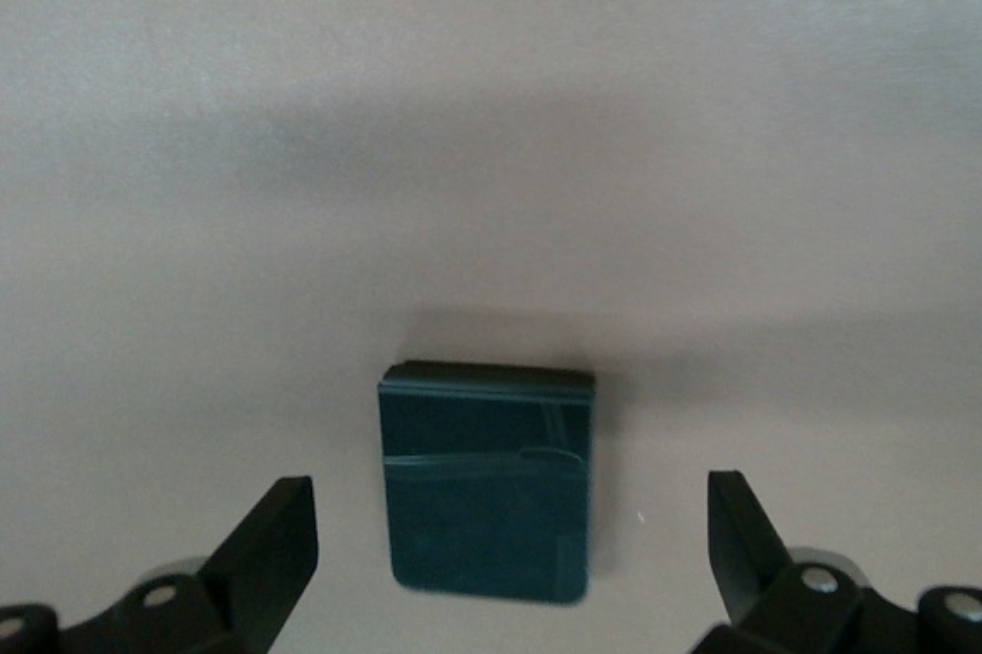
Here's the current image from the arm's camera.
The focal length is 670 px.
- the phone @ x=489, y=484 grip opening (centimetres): 6.9
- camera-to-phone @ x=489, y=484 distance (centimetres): 22.4
